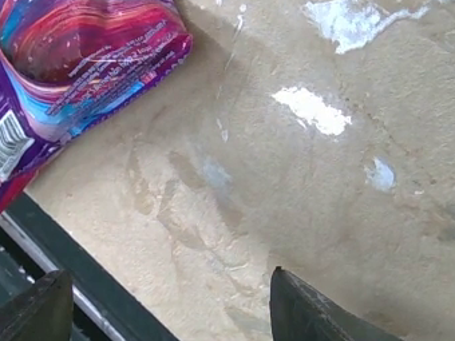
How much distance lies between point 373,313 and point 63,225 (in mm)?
147

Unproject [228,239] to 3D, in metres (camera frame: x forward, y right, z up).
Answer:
(0.200, 0.000, -0.027)

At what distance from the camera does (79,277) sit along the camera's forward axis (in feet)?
0.81

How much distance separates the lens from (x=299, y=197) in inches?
7.20

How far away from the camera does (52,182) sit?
245 millimetres

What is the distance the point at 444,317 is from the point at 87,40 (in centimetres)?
14.5

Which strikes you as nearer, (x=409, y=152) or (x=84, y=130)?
(x=409, y=152)

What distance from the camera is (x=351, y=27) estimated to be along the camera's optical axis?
0.17 meters

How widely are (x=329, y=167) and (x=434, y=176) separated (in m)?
0.03

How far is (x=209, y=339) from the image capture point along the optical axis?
0.21 m

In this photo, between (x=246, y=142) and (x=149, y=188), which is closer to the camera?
(x=246, y=142)

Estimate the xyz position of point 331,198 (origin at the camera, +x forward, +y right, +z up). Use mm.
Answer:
(177, 34, -10)

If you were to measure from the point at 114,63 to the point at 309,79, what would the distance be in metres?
0.06

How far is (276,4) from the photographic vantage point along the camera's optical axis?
0.18 m

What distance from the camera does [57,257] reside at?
255 mm

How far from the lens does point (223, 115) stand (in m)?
0.19

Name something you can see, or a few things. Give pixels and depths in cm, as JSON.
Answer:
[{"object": "purple packet", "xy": [57, 23], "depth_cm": 18.2}]

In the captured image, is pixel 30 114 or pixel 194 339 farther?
pixel 194 339
